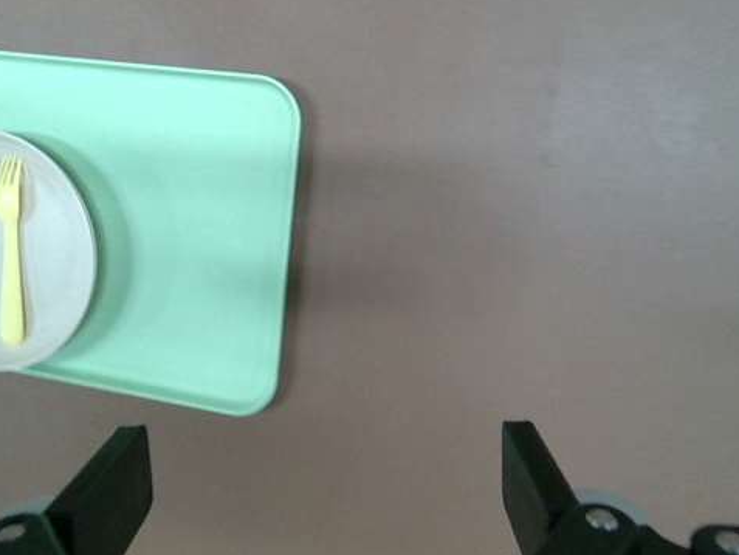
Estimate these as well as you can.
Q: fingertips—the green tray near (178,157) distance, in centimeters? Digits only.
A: 34.8
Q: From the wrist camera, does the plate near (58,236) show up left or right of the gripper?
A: left
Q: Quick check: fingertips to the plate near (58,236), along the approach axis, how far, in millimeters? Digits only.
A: 330
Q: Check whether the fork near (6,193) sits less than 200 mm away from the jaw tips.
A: nope
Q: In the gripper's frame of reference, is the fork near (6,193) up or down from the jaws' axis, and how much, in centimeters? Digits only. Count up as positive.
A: 4.0
